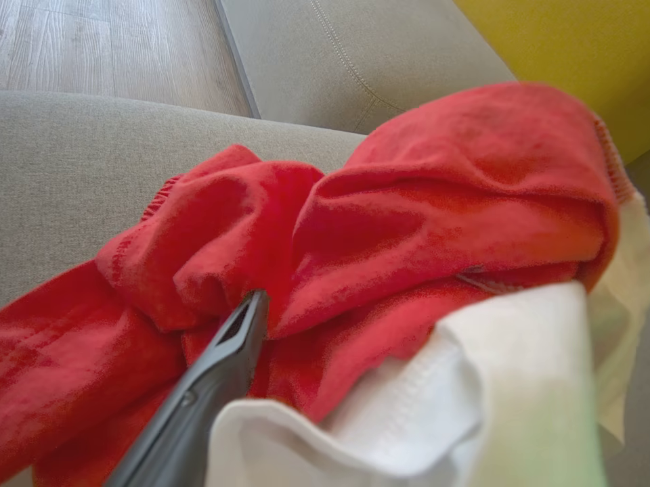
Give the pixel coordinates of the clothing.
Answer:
(441, 202)

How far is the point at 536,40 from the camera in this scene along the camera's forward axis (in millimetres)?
714

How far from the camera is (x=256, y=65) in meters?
0.696

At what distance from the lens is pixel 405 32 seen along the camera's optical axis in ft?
2.095

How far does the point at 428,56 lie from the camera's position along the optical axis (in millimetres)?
619

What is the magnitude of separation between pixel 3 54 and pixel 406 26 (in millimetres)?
832

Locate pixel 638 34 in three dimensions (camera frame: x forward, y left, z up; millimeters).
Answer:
(574, -572, 382)

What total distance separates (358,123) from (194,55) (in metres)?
0.702

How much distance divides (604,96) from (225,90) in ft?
2.856

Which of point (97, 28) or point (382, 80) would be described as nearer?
point (382, 80)

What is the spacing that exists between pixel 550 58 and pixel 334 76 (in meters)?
0.521

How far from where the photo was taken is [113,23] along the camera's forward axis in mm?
866

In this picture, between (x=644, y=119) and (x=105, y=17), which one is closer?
(x=644, y=119)

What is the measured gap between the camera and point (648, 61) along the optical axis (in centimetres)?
57.0

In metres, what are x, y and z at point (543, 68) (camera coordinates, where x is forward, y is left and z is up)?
(0.707, -0.474, 0.380)

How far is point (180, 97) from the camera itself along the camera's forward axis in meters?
0.826

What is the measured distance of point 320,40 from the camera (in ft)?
1.782

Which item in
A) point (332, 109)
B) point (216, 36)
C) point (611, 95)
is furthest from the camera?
point (216, 36)
